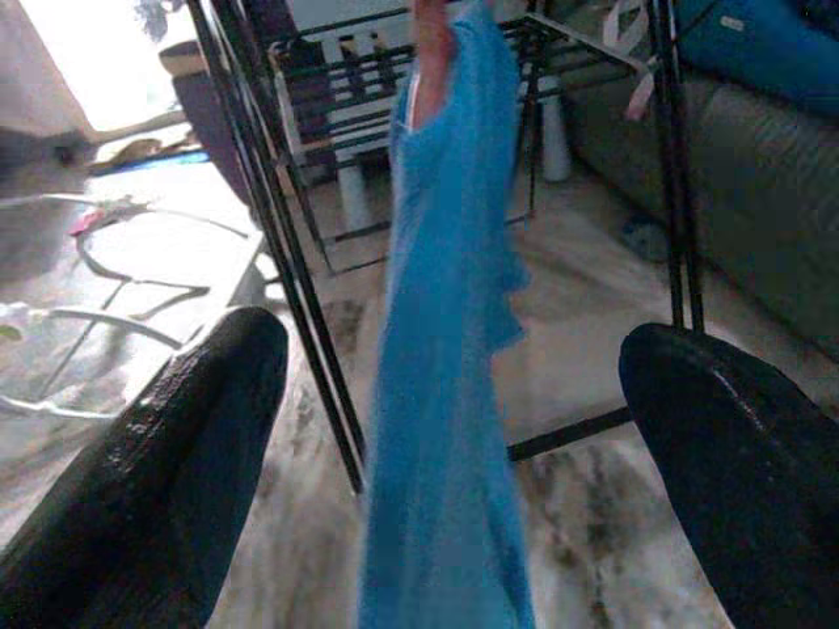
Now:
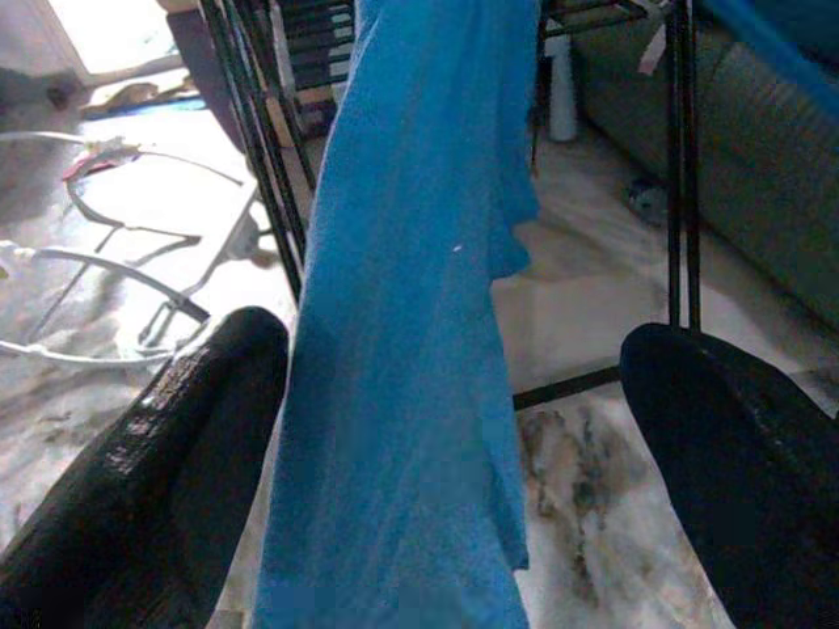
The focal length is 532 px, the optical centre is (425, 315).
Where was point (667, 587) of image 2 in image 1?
out of view
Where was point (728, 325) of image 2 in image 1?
hidden
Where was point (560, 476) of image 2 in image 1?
[574, 519]
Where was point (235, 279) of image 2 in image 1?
hidden
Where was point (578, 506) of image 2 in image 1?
[594, 549]
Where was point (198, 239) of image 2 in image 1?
[206, 290]
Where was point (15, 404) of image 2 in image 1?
[25, 463]
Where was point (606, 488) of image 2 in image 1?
[621, 529]
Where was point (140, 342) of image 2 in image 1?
hidden
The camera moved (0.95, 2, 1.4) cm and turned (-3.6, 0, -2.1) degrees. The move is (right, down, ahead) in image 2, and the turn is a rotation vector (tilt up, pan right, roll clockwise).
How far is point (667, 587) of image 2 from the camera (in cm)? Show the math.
Match in image 1: out of view, so can't triangulate
Estimated depth: about 66.6 cm
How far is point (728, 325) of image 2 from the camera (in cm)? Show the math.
Match in image 1: hidden, so can't triangulate
Estimated depth: about 95.3 cm
